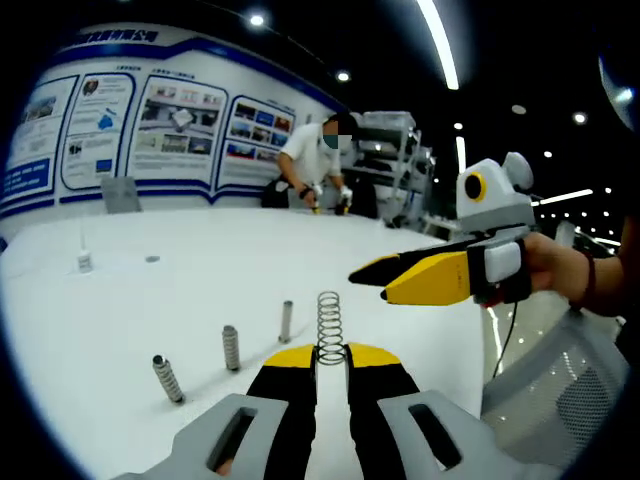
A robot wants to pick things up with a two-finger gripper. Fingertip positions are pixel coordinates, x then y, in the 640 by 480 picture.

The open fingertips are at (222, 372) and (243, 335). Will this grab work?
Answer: Yes

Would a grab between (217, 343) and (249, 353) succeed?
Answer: Yes

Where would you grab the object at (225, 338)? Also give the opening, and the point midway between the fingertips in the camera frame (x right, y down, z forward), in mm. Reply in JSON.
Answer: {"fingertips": [[221, 333], [244, 372]], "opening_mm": 58, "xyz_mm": [-92, 104, 175]}

